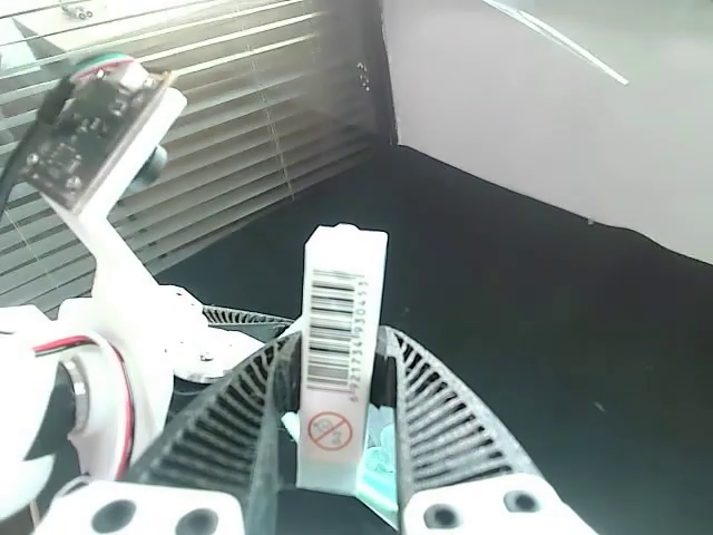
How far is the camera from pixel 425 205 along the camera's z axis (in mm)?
693

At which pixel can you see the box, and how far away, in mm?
(338, 334), 119 mm

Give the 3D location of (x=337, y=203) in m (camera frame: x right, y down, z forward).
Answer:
(-0.049, -0.094, 0.737)

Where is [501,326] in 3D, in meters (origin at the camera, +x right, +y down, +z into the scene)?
(0.131, 0.058, 0.500)

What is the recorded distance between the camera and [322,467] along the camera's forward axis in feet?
0.43

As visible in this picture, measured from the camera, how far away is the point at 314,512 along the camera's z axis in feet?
1.25

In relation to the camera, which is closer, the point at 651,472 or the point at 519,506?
the point at 519,506

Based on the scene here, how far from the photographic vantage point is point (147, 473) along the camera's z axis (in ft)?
0.27

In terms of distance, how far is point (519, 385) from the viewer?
0.44 metres

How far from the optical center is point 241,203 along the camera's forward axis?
2.387 feet

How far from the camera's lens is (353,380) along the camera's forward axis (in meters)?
0.12

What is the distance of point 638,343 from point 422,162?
0.44 metres

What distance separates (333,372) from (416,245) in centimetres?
50.7

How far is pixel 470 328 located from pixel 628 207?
0.22m

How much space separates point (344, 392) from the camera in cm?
12.4

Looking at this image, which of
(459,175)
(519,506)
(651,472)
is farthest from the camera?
(459,175)

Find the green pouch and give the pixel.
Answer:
(381, 448)

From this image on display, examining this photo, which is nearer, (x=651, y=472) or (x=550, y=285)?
(x=651, y=472)

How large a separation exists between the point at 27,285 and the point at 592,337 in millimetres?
679
